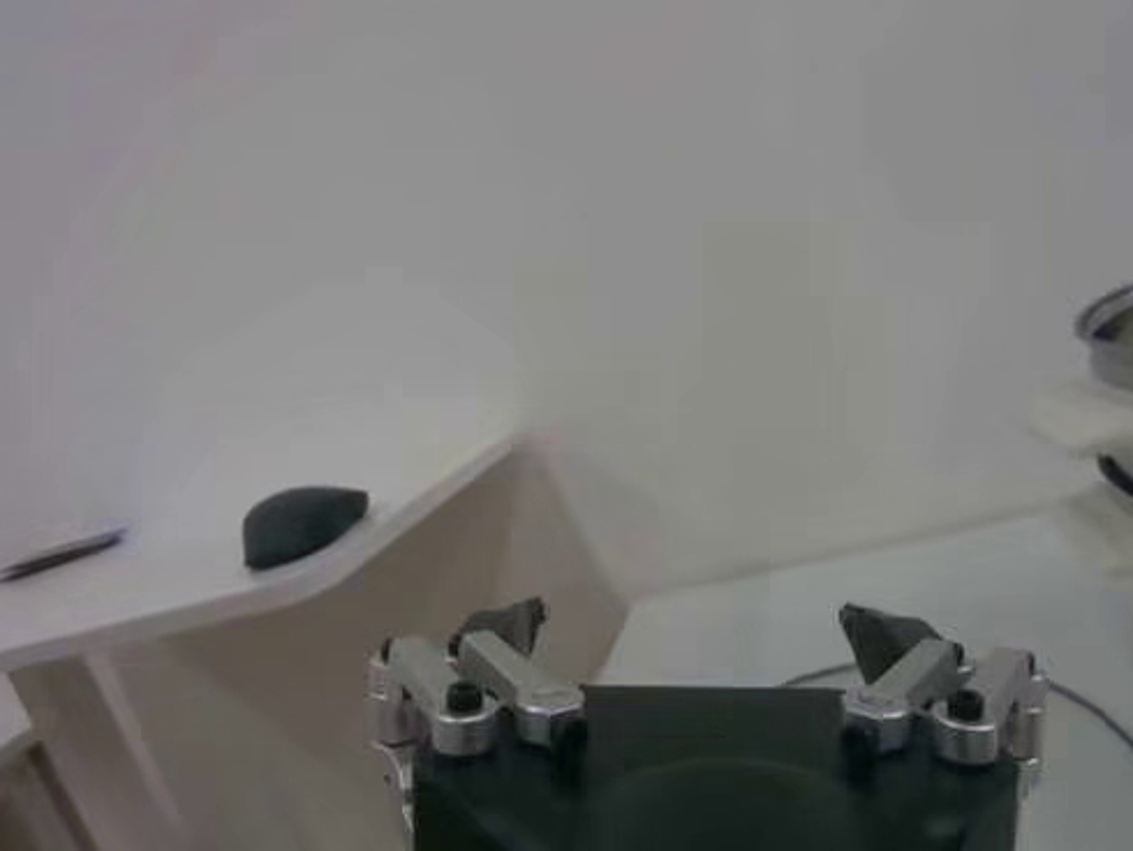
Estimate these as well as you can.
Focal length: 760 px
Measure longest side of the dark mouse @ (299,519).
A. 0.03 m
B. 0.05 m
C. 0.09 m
C
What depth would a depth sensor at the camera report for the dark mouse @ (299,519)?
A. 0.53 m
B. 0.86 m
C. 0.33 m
A
